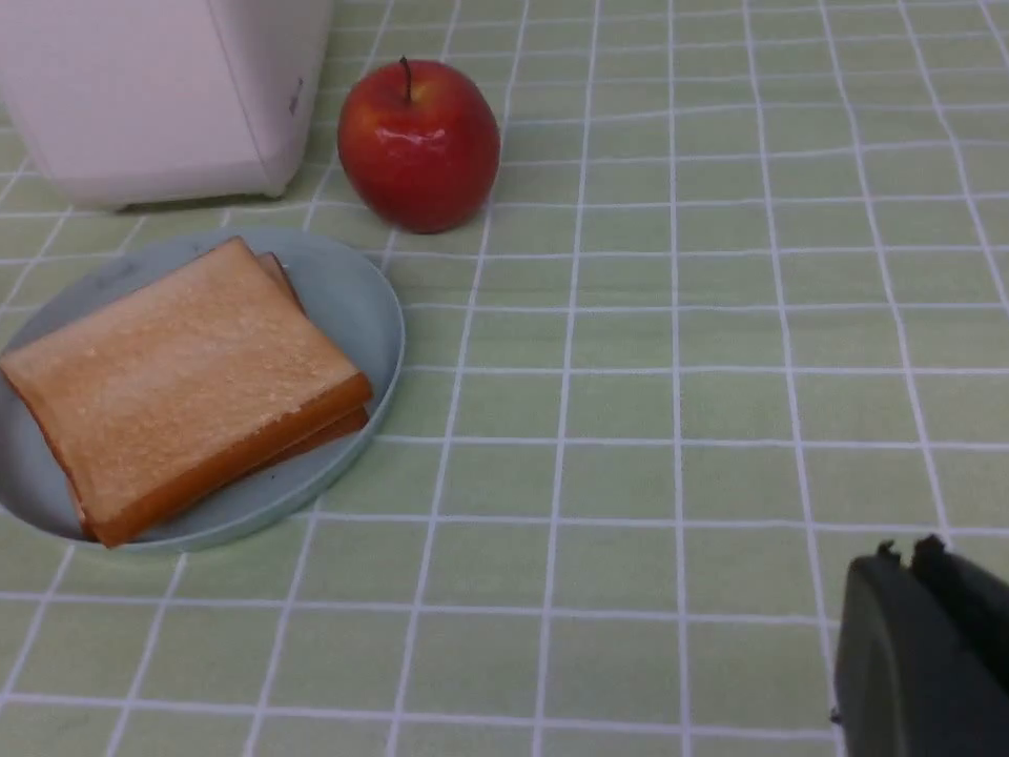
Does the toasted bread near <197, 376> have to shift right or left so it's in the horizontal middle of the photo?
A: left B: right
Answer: B
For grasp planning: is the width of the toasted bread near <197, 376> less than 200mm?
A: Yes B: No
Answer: A
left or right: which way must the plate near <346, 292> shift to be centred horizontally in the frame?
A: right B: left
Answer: A
